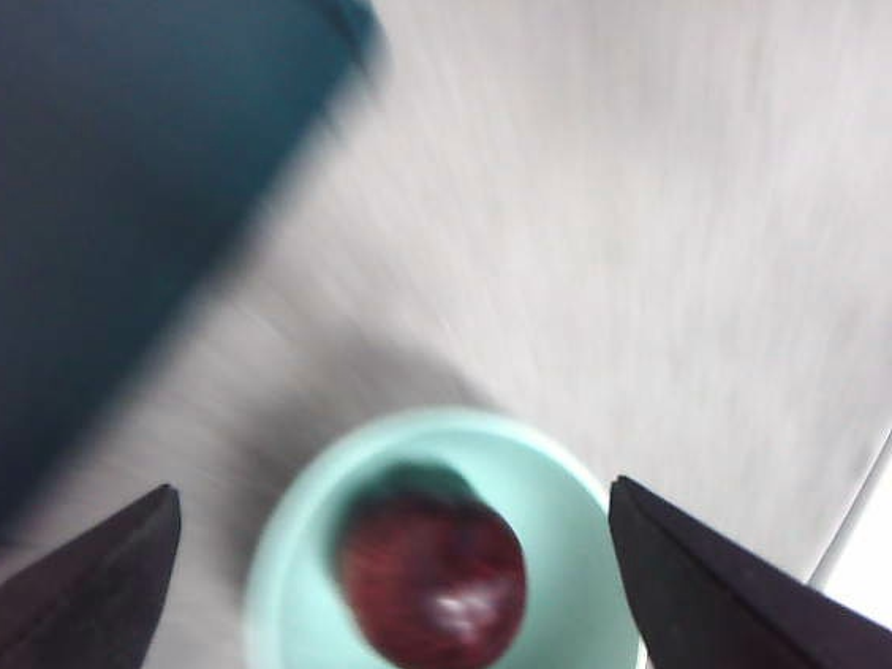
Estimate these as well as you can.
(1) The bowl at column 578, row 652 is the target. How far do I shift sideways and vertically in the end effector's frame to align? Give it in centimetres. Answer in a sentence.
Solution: The alignment correction needed for the bowl at column 578, row 652 in the tool frame is 6.0 cm right and 11.7 cm down.
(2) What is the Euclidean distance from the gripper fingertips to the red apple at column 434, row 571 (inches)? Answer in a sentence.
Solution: The separation between the fingertips and the red apple at column 434, row 571 measures 4.0 in.
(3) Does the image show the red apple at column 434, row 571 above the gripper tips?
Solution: No.
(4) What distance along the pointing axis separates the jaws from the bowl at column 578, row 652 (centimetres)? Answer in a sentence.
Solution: Measured along the approach axis, the fingertips are short of the bowl at column 578, row 652 by 8.5 cm.
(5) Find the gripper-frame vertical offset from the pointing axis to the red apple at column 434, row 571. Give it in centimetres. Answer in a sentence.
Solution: The gripper's vertical error to the red apple at column 434, row 571, expressed in its own frame, is 7.2 cm down.
